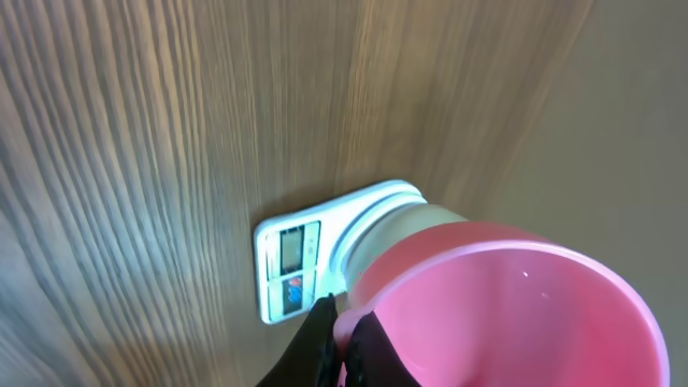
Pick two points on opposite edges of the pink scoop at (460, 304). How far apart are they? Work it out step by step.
Actual size ≈ 7.1 cm
Edge pixels: (350, 304), (644, 304)
Apparent size = 644 - 350 = 294 px
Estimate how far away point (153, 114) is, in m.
0.213
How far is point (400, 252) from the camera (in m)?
0.097
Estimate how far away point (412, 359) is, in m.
0.110
